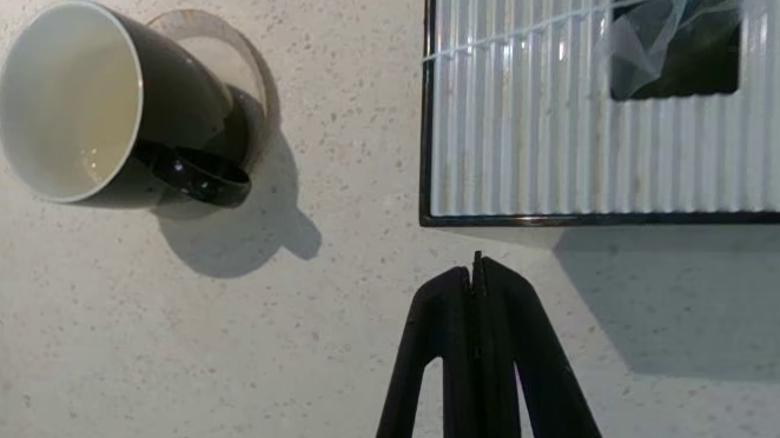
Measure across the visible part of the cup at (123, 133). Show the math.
True span ≈ 8.1 cm
Edges: (123, 17), (123, 206)
Span in the image = 206 - 17 = 189 px
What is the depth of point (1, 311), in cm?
49.7
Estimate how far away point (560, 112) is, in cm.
19.5
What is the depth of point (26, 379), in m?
0.490
